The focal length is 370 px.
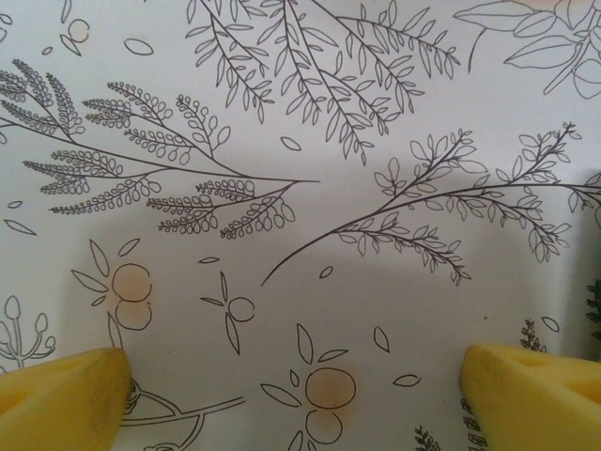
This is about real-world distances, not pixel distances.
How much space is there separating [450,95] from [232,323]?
0.265 feet

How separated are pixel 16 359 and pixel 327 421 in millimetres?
83

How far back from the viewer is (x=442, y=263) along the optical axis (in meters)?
0.093

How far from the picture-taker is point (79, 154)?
9.5 cm

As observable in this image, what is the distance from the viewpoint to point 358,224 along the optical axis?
93 millimetres

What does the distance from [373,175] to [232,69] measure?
0.149ft

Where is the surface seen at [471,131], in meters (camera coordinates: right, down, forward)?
(0.043, -0.024, 0.092)

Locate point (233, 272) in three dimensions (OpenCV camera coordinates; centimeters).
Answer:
(-1.8, 1.2, 9.4)

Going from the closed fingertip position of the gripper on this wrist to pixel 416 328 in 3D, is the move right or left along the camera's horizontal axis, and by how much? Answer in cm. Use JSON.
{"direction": "right", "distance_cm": 2.7}

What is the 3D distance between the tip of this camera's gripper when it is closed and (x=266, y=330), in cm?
1.4

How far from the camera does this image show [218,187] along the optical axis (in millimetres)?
94

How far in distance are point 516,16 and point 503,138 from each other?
1.23 inches

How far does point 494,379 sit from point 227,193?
0.258ft

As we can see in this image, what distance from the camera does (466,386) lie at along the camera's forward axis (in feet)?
0.312

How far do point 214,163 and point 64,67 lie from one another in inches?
1.88

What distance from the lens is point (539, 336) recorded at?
0.092 m

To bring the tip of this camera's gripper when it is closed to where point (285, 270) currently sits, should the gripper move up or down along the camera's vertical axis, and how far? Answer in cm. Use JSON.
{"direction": "up", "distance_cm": 2.3}

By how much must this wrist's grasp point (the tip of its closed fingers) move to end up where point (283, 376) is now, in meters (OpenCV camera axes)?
(-0.007, 0.004, 0.000)

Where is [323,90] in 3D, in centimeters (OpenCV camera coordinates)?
(0.5, -3.5, 9.4)

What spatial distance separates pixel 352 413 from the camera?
0.306 feet

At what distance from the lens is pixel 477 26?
9.2 cm

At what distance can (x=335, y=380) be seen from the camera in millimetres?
93
